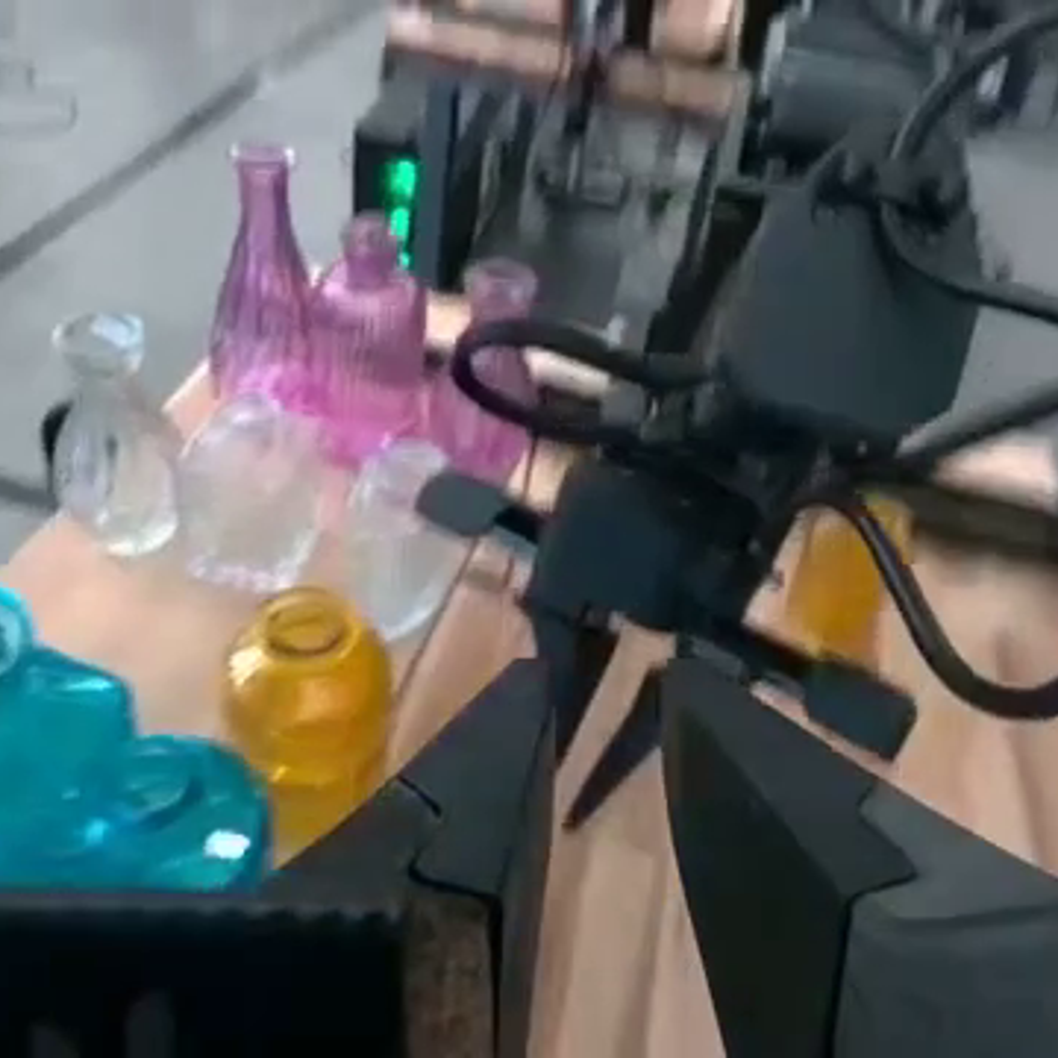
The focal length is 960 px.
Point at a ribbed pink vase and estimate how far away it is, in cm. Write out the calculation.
Pixel: (365, 298)
Opposite edges: (312, 339), (421, 339)
Apparent size = 421 − 312 = 109 px
Real size ≈ 5.6 cm
Depth = focal length × real size / apparent size = 960 × 5.6 / 109 = 49.3 cm
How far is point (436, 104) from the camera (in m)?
2.157
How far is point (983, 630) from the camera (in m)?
0.720
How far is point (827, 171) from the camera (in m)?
0.229
